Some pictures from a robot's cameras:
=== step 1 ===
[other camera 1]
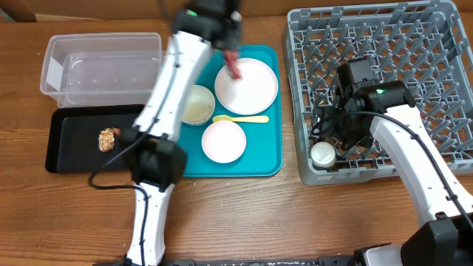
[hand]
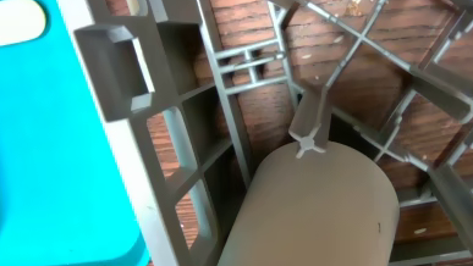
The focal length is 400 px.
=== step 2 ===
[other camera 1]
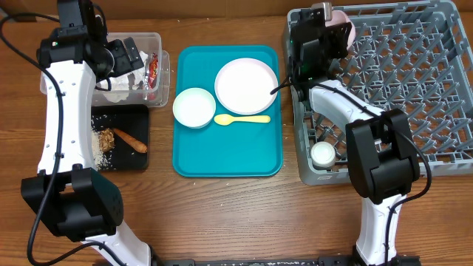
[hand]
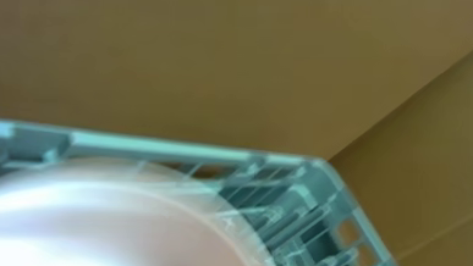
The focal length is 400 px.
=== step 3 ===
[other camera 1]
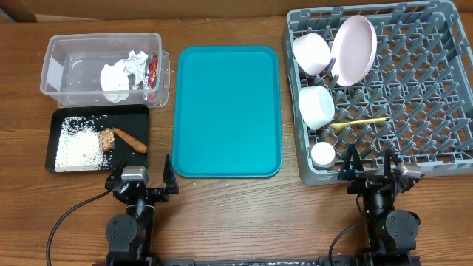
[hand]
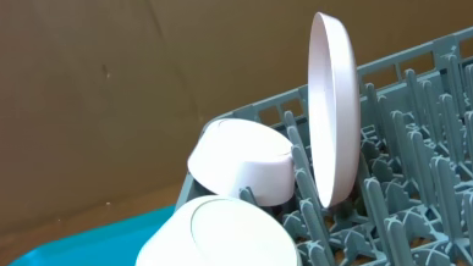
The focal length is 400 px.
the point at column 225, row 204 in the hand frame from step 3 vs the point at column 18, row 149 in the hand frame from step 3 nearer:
The point at column 225, row 204 in the hand frame from step 3.
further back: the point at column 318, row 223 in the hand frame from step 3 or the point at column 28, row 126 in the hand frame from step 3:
The point at column 28, row 126 in the hand frame from step 3.
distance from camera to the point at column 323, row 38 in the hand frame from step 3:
35.5 cm.
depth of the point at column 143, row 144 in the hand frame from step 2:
26.7 cm.
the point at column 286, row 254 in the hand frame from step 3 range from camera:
27.9 cm.
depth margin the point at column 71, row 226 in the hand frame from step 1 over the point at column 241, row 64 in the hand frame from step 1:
8.9 cm.
